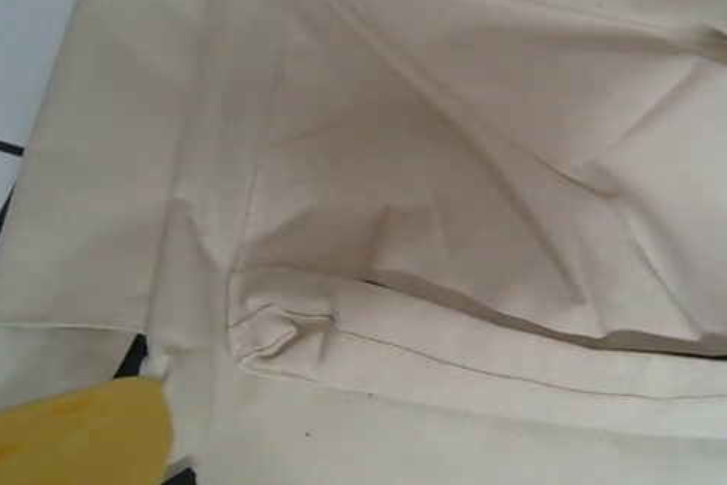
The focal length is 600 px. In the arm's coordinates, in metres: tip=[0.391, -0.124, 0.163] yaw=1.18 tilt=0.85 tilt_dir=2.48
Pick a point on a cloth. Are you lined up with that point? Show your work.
Cloth: pixel (431, 173)
Where the gripper would land if lowered straight down: (340, 407)
Gap right in the image ≈ 0.034 m
Gap up in the image ≈ 0.099 m
Image right, in the arm's axes = (cos(yaw), sin(yaw)) = (cos(1.18), sin(1.18)) = (0.381, 0.925)
Image up, in the arm's axes = (-sin(yaw), cos(yaw)) = (-0.925, 0.381)
Move = gap right × image right + gap up × image up = 0.034 × (0.381, 0.925) + 0.099 × (-0.925, 0.381) = (-0.079, 0.069) m
Goal = tip + move = (0.391, -0.124) + (-0.079, 0.069) = (0.312, -0.055) m
Distance to move = √((-0.079)² + 0.069²) = 0.105 m
Lined up (within 0.02 m)? 0.105 ≥ 0.02, so no
